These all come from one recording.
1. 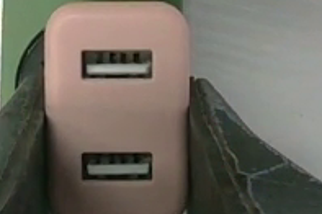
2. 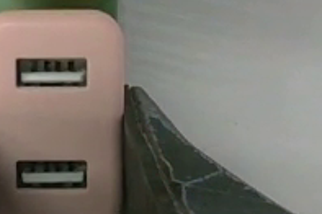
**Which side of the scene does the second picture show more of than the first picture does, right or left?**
right

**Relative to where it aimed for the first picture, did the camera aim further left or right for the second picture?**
right

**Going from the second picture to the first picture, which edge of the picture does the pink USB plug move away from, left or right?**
left

